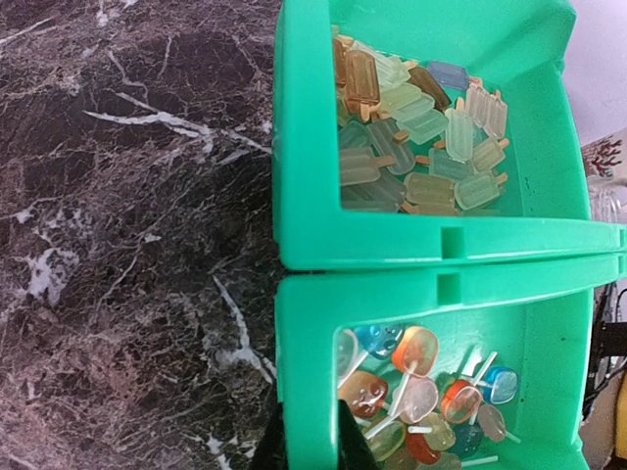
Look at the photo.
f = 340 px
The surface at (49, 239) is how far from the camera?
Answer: roughly 140 mm
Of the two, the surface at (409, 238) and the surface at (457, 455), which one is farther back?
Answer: the surface at (457, 455)
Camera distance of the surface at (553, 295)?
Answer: roughly 77 mm
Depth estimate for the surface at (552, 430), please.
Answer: roughly 131 mm
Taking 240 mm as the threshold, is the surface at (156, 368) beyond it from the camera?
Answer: no
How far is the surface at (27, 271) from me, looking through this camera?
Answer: roughly 133 mm
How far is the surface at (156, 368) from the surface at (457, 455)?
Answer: roughly 164 mm
